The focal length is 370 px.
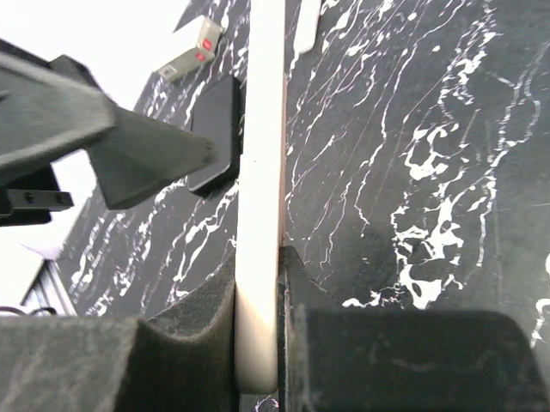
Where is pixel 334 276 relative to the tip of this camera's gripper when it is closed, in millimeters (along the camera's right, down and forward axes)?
(47, 32, 120)

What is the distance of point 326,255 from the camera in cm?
28.0

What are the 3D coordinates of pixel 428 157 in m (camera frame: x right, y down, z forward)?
(0.106, -0.033, 0.253)

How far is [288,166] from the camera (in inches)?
13.53

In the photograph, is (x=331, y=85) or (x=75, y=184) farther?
(x=75, y=184)

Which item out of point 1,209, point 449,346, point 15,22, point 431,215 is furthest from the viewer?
point 15,22

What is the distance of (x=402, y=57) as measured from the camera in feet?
0.986

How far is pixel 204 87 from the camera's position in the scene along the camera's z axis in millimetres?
515

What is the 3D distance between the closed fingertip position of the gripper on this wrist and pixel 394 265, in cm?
12.5

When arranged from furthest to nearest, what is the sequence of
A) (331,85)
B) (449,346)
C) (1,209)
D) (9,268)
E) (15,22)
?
1. (9,268)
2. (15,22)
3. (331,85)
4. (1,209)
5. (449,346)

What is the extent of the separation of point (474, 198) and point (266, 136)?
0.536ft

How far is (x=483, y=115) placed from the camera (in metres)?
0.238

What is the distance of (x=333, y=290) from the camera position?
26.5 cm

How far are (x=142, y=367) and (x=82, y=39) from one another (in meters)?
0.727

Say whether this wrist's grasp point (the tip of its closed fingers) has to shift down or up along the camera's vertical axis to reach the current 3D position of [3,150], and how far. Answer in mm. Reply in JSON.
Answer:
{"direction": "up", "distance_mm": 36}

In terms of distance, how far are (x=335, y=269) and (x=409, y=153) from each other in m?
0.100

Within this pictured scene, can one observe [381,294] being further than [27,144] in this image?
Yes

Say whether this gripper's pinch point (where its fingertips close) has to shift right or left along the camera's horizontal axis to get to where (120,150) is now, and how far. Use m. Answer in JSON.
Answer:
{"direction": "left", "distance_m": 0.085}

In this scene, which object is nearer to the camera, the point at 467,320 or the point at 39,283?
the point at 467,320

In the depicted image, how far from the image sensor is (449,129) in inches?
9.87

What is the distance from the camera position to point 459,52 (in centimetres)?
26.6

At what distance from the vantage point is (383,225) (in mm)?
258

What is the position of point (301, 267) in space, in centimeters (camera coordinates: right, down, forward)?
(0.8, 1.9, 11.7)

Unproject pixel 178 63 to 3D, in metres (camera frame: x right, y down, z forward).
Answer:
(-0.141, -0.210, 0.550)

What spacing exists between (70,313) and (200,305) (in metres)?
0.562

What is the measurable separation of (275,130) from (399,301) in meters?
0.161

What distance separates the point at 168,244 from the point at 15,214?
259mm
